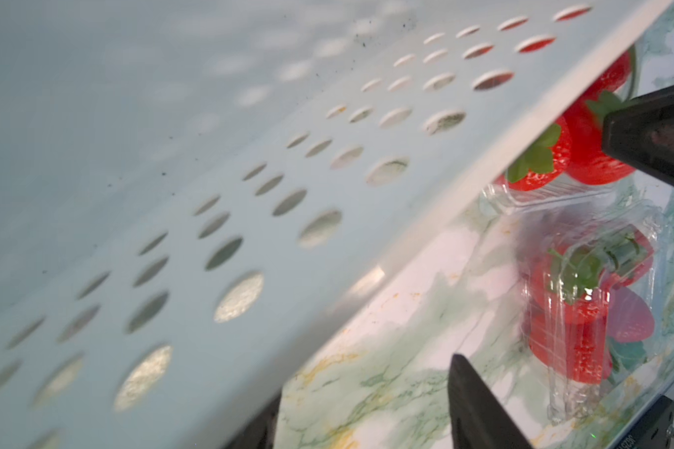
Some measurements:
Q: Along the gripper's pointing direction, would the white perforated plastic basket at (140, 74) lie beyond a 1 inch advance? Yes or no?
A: Yes.
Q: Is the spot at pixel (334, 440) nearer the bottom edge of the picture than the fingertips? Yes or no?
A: Yes.
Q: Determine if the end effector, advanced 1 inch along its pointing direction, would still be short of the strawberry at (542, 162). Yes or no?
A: Yes.
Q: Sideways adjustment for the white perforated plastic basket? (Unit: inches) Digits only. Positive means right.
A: -2.5
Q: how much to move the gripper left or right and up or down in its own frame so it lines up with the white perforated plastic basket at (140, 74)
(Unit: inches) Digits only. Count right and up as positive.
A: (-2.5, 2.8)
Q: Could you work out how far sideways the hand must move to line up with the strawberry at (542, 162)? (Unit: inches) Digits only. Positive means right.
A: 3.0
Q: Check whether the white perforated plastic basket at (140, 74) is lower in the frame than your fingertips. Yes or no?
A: No.
